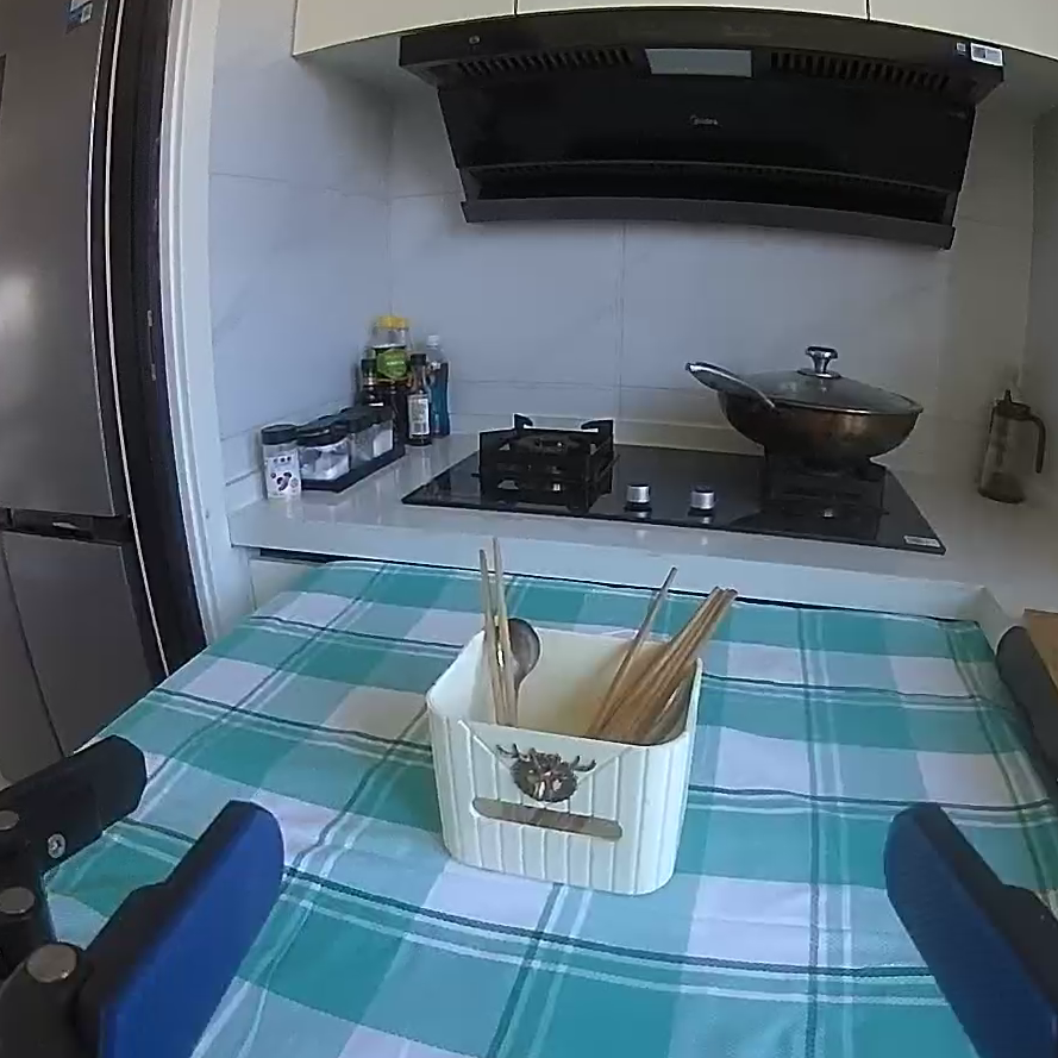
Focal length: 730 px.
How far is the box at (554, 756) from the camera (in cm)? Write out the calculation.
Physical size ≈ 15.5 cm
Endpoints: (431, 740), (688, 774)
Apparent size = √((688 − 431)² + (774 − 740)²) = 259 px
Distance = focal length × physical size ÷ apparent size = 730 × 15.5 ÷ 259 = 43.7 cm
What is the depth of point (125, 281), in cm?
79.2
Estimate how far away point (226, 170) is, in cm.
81.8
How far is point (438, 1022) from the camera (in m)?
0.352
